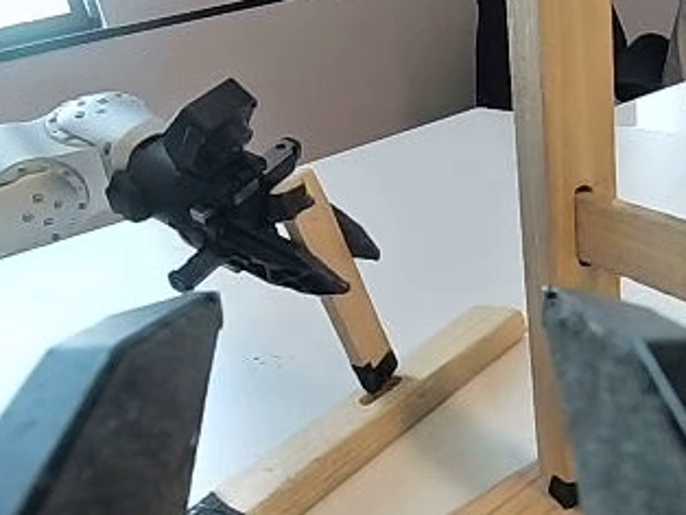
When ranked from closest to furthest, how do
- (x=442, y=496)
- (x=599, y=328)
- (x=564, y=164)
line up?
(x=599, y=328) < (x=564, y=164) < (x=442, y=496)

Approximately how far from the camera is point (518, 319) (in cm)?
40.0

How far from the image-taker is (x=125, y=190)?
388mm

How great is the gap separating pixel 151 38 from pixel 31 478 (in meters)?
1.436

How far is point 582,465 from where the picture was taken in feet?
0.288

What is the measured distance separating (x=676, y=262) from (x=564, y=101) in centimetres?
6.7

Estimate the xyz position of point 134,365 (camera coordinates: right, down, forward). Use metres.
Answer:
(-0.024, 0.013, 0.080)

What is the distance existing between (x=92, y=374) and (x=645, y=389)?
0.060m

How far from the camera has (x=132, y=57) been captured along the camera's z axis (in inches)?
54.05

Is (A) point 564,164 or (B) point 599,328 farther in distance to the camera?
(A) point 564,164

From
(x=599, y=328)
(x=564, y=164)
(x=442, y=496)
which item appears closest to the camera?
(x=599, y=328)

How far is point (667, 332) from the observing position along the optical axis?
74mm

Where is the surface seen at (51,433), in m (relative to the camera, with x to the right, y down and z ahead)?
(-0.029, 0.017, 0.068)

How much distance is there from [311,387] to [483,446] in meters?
0.125

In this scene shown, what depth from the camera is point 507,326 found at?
1.295 feet

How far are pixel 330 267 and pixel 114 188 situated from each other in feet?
0.444

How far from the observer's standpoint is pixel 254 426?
0.390 metres

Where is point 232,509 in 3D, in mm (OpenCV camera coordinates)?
(-51, 117, 312)

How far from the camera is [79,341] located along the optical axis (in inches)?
3.20

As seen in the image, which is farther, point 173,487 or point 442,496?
point 442,496

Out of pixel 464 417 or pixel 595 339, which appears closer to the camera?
pixel 595 339

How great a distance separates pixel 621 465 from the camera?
74mm

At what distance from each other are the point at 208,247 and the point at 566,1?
222 mm
